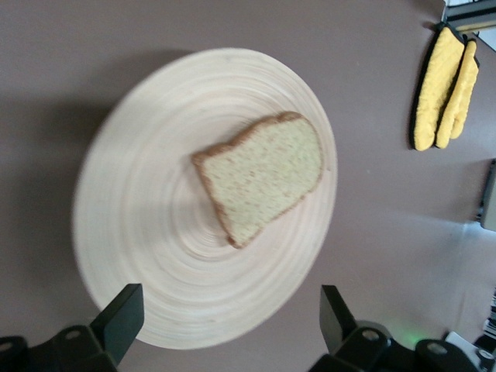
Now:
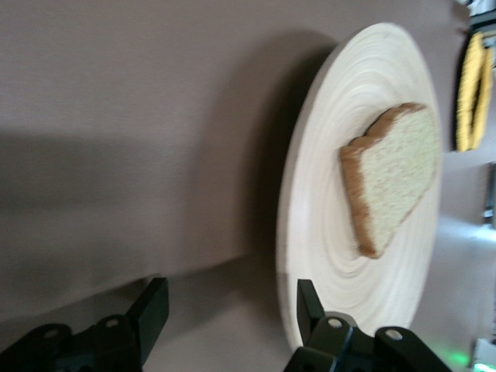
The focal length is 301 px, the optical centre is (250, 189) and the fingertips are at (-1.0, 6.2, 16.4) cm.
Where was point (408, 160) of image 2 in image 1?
[279, 165]
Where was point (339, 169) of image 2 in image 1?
[193, 171]
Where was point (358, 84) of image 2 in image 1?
[206, 99]
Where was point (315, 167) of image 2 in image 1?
[149, 171]
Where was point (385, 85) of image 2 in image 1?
[252, 97]
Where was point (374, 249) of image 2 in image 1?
[234, 240]
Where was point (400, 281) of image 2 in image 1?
[281, 269]
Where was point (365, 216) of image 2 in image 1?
[220, 212]
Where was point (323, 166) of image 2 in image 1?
[165, 169]
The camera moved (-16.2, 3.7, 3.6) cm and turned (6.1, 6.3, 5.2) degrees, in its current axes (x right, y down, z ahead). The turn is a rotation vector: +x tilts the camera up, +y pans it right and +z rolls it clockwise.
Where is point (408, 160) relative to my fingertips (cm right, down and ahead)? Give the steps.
Match in image 1: (279, 165)
Lens distortion: small
Without the rotation = (279, 165) rotated by (-6.1, -6.3, -5.2) degrees = (245, 196)
Disparity in x = 245 - 408 = -163 px
Pixels from centre = 245 - 250 = -5 px
Depth = (focal length * move right - pixels from centre * move ahead) / disparity = (301 * (-16.2) - (-5) * 3.6) / (-163) = (-4876.2 - (-18)) / (-163) = -4858.2 / (-163) = 29.8 cm
Right of the camera: about 15.8 cm
Down from the camera: about -2.8 cm
From the fingertips = (right, down, depth) - fingertips = (15.8, -2.8, 29.8) - (-1.0, 6.2, 16.4) = (16.8, -9.0, 13.4) cm
Would the fingertips close on that exact spot? no
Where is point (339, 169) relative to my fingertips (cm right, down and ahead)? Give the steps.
Match in image 1: (193, 171)
Lens distortion: small
Without the rotation = (193, 171) rotated by (-6.1, -6.3, -5.2) degrees = (158, 210)
Disparity in x = 158 - 339 = -181 px
Pixels from centre = 158 - 250 = -92 px
Depth = (focal length * move right - pixels from centre * move ahead) / disparity = (301 * (-16.2) - (-92) * 3.6) / (-181) = (-4876.2 - (-331.2)) / (-181) = -4545 / (-181) = 25.1 cm
Right of the camera = (x - centre x) * depth / focal length = (339 - 250) * 25.1 / 301 = 7.4 cm
Down from the camera = (y - centre y) * depth / focal length = (169 - 189) * 25.1 / 301 = -1.7 cm
From the fingertips = (right, down, depth) - fingertips = (7.4, -1.7, 25.1) - (-1.0, 6.2, 16.4) = (8.4, -7.9, 8.7) cm
Would the fingertips close on that exact spot? no
